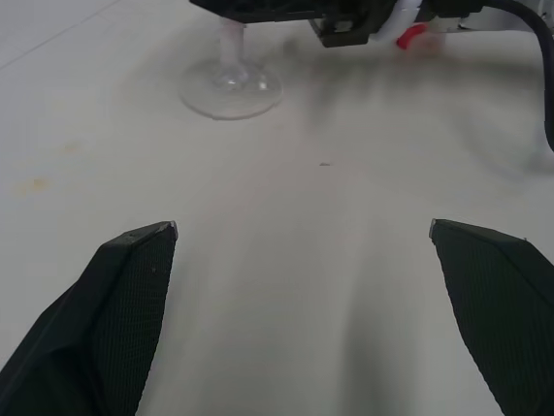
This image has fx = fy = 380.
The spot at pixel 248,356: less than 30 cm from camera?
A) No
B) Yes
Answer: B)
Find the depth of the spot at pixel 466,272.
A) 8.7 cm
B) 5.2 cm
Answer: A)
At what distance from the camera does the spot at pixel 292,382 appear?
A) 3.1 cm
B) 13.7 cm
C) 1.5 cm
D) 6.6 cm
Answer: B)
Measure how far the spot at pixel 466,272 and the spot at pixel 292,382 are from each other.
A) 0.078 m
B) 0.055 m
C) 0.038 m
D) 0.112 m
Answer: A)
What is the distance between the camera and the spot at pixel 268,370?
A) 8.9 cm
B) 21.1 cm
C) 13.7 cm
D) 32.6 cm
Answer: C)
